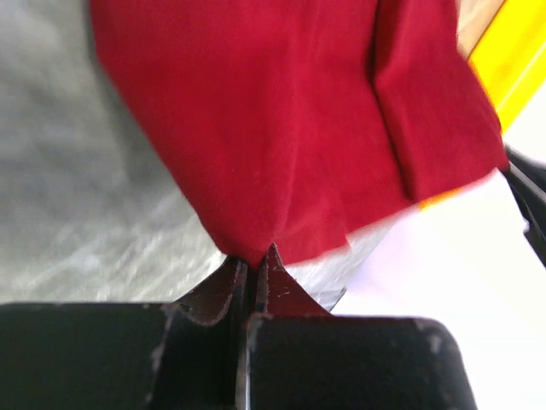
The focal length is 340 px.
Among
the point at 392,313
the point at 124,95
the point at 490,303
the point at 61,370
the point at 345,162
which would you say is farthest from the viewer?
the point at 392,313

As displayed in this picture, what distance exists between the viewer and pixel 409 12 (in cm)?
21.2

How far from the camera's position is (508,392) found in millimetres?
585

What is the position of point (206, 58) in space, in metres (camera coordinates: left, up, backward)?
(0.027, 0.060, -0.135)

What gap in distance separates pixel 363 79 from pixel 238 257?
0.553ft

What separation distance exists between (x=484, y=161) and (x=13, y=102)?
0.269 m

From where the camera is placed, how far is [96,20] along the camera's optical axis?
4.34 inches

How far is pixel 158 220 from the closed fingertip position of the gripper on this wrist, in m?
0.075

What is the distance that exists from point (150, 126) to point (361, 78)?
153 mm

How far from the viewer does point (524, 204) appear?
0.240 m

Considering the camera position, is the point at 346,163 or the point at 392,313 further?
the point at 392,313

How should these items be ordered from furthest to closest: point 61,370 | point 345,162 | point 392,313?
point 392,313 → point 345,162 → point 61,370

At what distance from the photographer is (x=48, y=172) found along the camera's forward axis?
13.2cm

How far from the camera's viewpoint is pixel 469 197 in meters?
0.668

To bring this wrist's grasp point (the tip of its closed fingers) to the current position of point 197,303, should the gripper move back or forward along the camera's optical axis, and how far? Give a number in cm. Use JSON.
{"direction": "back", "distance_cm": 7.2}

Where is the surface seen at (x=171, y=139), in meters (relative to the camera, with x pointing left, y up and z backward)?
(0.041, 0.028, -0.138)

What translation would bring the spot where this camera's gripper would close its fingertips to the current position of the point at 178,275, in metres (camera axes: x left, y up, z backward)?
(0.062, -0.032, -0.093)

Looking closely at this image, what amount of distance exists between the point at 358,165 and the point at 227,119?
11.0 cm

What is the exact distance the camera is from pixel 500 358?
1.956 feet

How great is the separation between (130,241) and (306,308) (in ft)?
0.465

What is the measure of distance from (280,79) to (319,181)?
0.218 feet

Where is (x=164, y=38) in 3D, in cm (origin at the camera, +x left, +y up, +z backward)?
(4.0, 6.2, -12.2)

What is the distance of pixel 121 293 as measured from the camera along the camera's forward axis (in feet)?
0.685

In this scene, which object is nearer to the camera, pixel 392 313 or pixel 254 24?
pixel 254 24

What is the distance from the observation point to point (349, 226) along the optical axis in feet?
0.688

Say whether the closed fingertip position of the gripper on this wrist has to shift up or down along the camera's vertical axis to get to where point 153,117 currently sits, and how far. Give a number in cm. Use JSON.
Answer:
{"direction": "up", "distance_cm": 5.3}
